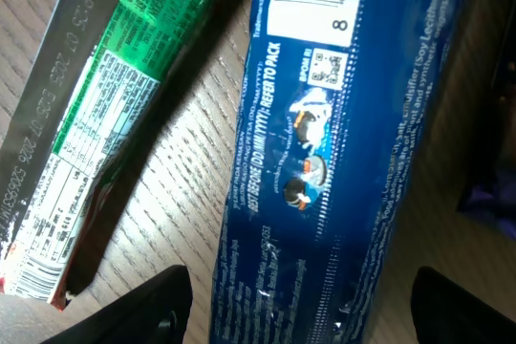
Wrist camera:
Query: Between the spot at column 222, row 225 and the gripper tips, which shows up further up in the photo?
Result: the spot at column 222, row 225
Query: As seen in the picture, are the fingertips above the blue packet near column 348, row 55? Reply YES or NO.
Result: NO
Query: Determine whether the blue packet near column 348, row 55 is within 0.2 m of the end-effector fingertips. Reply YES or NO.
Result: YES
